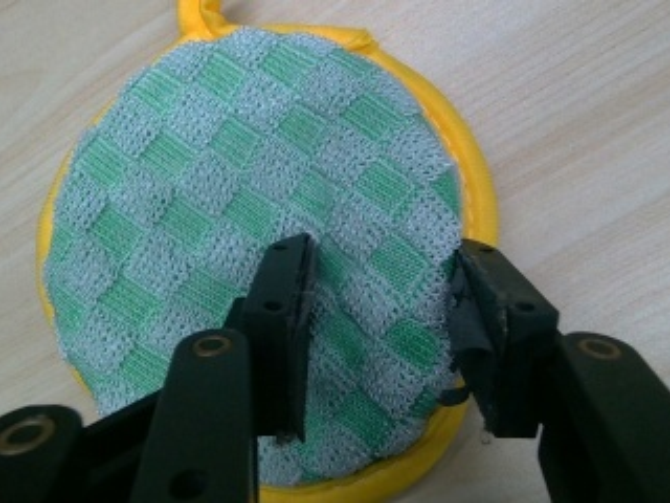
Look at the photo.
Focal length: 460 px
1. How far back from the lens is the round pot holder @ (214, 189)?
approx. 11.3 cm
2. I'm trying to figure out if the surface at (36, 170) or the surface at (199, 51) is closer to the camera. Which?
the surface at (199, 51)
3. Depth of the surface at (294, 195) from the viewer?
approx. 11.2 cm
